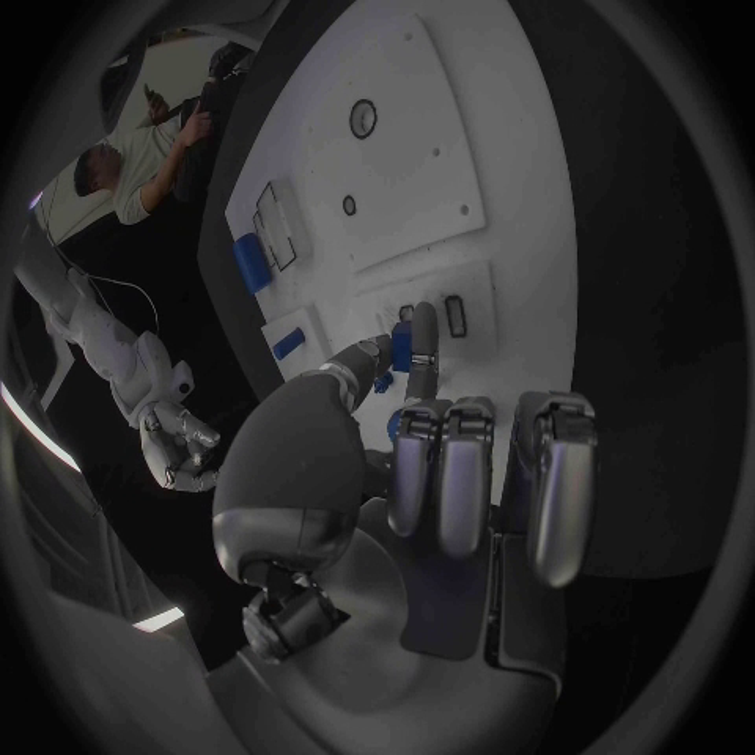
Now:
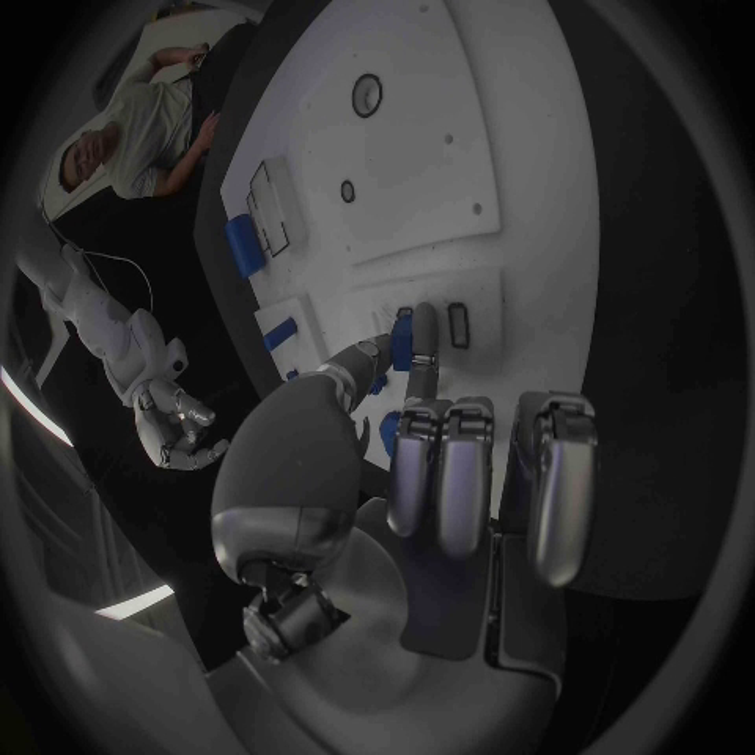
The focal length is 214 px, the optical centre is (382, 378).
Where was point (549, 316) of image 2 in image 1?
[537, 299]
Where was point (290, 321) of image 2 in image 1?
[297, 332]
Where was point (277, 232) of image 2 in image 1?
[284, 247]
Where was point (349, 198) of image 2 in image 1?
[351, 211]
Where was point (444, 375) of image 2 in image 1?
[444, 366]
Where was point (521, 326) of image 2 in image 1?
[512, 311]
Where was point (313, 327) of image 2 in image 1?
[320, 335]
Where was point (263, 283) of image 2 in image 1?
[270, 298]
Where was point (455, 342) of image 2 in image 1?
[453, 332]
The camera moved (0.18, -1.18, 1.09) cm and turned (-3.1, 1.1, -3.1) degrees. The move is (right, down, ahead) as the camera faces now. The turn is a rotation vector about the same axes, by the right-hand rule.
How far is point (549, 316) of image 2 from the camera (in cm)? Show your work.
Same point in image 1: (537, 299)
Lens distortion: too large to triangulate
Depth ≈ 9.3 cm
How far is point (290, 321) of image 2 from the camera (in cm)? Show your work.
Same point in image 1: (297, 332)
Lens distortion: too large to triangulate
Depth ≈ 22.7 cm
